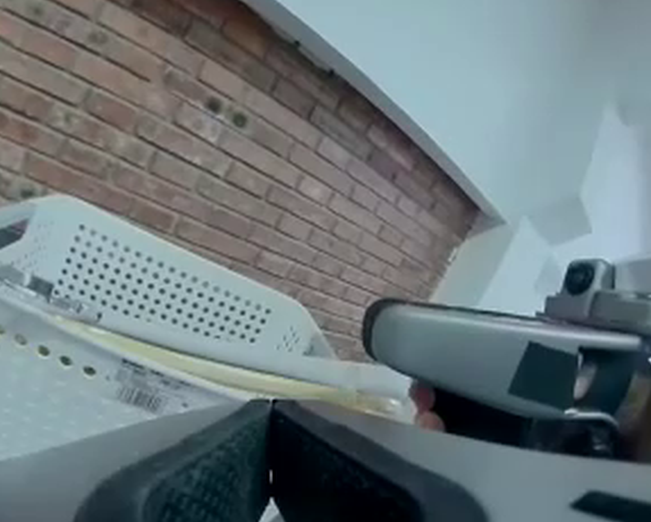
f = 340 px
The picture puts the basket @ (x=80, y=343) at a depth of 16.6 cm.
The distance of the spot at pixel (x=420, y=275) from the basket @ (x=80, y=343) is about 130.9 cm.
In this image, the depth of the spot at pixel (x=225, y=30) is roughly 64.0 cm.
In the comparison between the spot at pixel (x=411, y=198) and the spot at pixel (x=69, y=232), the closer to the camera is the spot at pixel (x=69, y=232).
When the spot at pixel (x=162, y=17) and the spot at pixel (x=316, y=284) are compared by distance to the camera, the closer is the spot at pixel (x=162, y=17).
